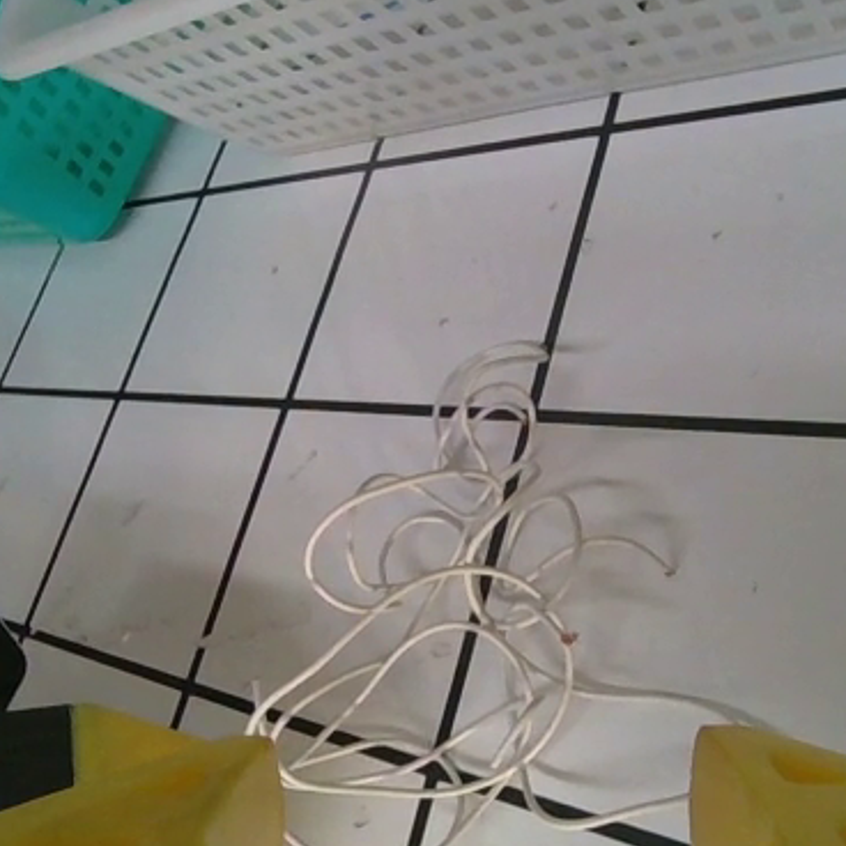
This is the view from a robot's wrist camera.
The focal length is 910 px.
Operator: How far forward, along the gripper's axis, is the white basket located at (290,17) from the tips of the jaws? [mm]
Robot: 215 millimetres.
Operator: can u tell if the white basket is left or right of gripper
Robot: Left.
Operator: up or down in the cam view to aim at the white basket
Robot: Up.
